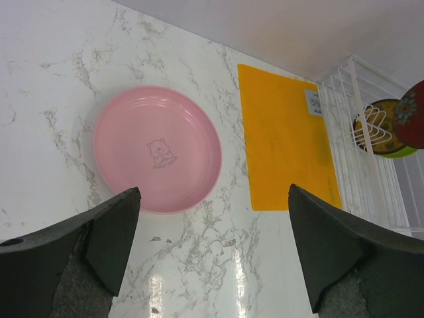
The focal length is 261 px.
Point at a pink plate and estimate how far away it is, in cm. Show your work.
Location: (157, 149)
Edges: (101, 114), (215, 184)
Span in pixels = sqrt((215 - 101)^2 + (184 - 114)^2) = 134 px
True span: about 19.5 cm
Depth = focal length * true span / span in pixels = 261 * 19.5 / 134 = 38.0 cm
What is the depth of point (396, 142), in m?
0.644
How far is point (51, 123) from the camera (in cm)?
34.0
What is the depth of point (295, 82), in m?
0.627
